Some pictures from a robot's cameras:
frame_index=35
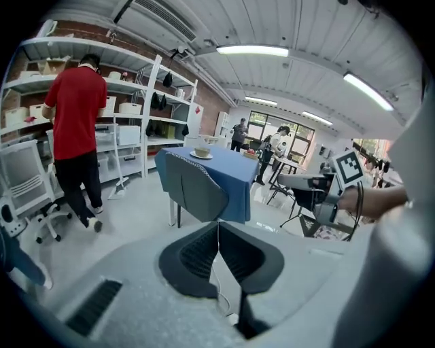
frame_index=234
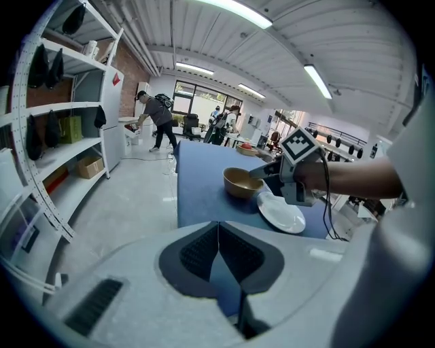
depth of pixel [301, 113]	455 cm
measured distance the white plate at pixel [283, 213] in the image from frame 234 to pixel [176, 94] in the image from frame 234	548 cm
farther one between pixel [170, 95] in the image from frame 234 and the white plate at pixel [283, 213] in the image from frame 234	pixel [170, 95] in the image from frame 234
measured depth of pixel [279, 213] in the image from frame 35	155 cm
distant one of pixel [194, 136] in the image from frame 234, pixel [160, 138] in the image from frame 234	pixel [194, 136] in the image from frame 234
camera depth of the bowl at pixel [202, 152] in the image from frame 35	63 cm
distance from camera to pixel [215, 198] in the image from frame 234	24 cm
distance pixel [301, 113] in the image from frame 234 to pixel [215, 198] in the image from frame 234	745 cm
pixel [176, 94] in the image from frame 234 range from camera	382 cm
